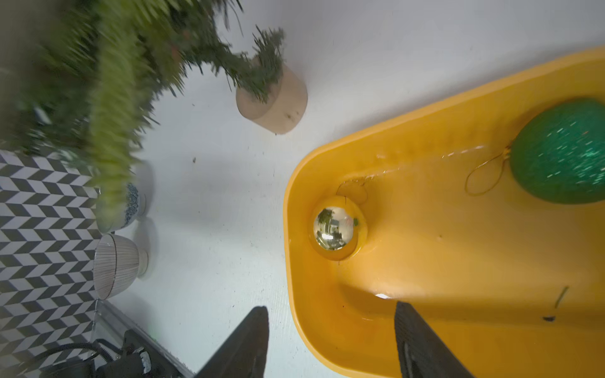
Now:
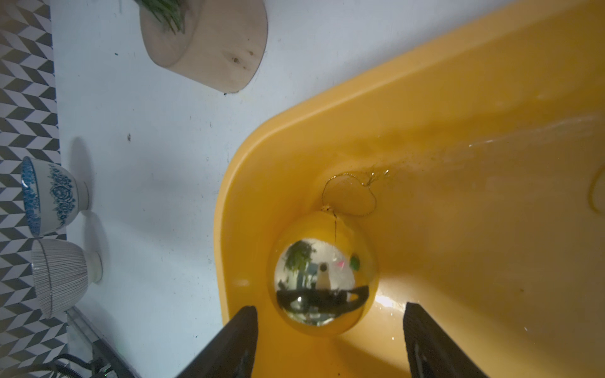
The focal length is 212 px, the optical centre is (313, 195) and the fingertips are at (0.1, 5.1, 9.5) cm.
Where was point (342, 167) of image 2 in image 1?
[349, 175]
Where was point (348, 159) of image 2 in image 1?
[352, 171]
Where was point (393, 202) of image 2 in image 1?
[375, 195]
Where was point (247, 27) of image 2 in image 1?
[298, 100]
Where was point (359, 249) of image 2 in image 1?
[358, 216]
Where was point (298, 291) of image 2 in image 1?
[325, 233]
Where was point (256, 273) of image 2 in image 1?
[298, 234]
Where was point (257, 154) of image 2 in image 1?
[311, 163]
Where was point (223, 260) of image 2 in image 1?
[288, 221]
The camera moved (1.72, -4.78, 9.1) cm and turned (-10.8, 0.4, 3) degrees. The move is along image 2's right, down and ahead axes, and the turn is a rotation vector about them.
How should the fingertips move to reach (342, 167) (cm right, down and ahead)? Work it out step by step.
Match in image 1: (349, 175)
Lens distortion: small
Without the rotation = (349, 175) rotated by (10.8, -0.4, -3) degrees = (347, 132)
Parallax in y = 132 − 167 = -35 px
Pixels from centre = 132 − 195 = -63 px
Depth = (focal length × move down − pixels from centre × move ahead) / parallax = (212 × (-4.78) − (-63) × 9.1) / (-35) = (-1013.36 − (-573.3)) / (-35) = -440.06 / (-35) = 12.6 cm
Right of the camera ≈ 1.7 cm
Down from the camera ≈ -1.5 cm
From the fingertips = (right, down, depth) − fingertips = (1.7, -1.5, 12.6) − (0.1, 5.1, 9.5) = (1.6, -6.6, 3.1) cm
If I closed now, would that point be between the fingertips? no
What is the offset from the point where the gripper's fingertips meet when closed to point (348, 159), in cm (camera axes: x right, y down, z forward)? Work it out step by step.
Match in image 1: (352, 171)
Lens distortion: small
Without the rotation = (352, 171) rotated by (10.8, -0.4, -3) degrees = (350, 127)
Parallax in y = 127 − 159 = -32 px
Pixels from centre = 127 − 195 = -68 px
Depth = (focal length × move down − pixels from centre × move ahead) / parallax = (212 × (-4.78) − (-68) × 9.1) / (-32) = (-1013.36 − (-618.8)) / (-32) = -394.56 / (-32) = 12.3 cm
Right of the camera ≈ 2.0 cm
Down from the camera ≈ -1.9 cm
From the fingertips = (right, down, depth) − fingertips = (2.0, -1.9, 12.3) − (0.1, 5.1, 9.5) = (1.9, -7.0, 2.8) cm
If I closed now, would that point be between the fingertips? no
